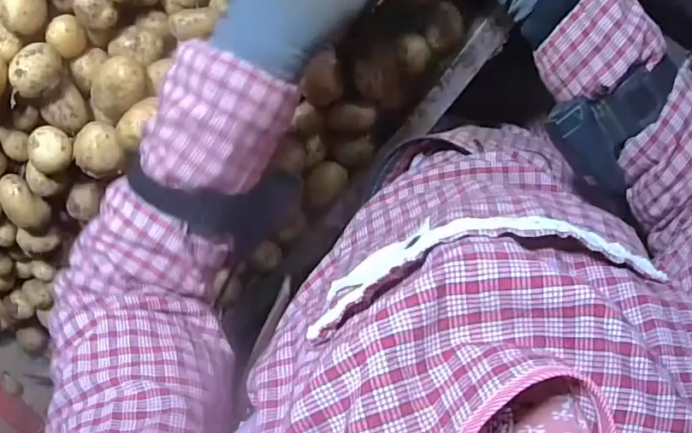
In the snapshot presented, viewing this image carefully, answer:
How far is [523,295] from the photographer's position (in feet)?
0.65

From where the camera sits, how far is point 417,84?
49.3 centimetres

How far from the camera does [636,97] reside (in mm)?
319

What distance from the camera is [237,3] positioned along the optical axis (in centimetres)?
31.4

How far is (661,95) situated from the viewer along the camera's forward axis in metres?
0.32

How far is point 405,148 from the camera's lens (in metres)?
0.48

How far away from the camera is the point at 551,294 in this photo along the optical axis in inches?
7.67

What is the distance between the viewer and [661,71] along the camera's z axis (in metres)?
0.31

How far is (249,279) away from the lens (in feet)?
2.10
